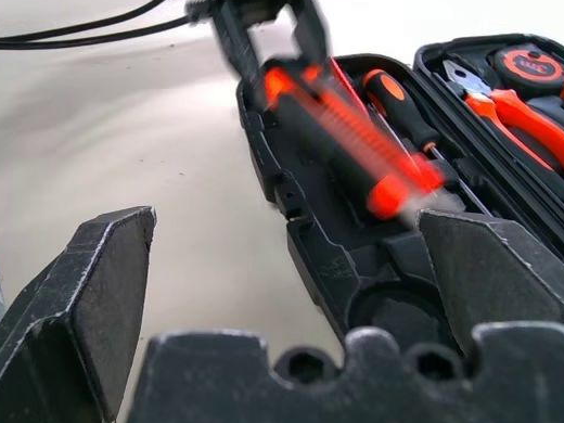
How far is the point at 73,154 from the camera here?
29.5 cm

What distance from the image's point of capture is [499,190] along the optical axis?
26.5 cm

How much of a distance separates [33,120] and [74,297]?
1.022 ft

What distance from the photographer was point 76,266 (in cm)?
6.5

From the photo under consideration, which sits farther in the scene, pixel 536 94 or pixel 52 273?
pixel 536 94

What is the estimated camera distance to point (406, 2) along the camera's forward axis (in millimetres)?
465

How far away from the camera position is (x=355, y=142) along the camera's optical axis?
229mm

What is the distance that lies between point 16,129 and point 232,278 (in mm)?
206

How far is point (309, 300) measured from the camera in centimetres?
23.6

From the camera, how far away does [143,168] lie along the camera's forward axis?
292 mm

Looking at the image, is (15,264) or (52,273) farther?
(15,264)

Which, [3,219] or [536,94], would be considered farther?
[536,94]

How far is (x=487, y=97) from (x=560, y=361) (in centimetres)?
31.7

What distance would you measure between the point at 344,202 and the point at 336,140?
0.152 feet

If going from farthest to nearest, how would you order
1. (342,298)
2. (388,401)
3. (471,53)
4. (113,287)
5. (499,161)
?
(471,53) → (499,161) → (342,298) → (113,287) → (388,401)

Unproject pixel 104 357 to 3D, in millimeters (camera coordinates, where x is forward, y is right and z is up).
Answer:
(66, -28, -23)

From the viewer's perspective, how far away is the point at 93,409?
66 mm

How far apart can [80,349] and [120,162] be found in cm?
25.5

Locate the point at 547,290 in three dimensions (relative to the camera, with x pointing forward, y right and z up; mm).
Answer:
(63, 38, -11)

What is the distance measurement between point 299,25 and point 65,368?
0.863 feet

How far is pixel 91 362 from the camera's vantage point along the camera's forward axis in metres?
0.06

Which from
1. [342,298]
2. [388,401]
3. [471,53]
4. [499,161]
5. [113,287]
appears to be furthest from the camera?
[471,53]

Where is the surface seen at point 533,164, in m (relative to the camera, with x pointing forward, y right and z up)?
(0.276, 0.158, 0.030)
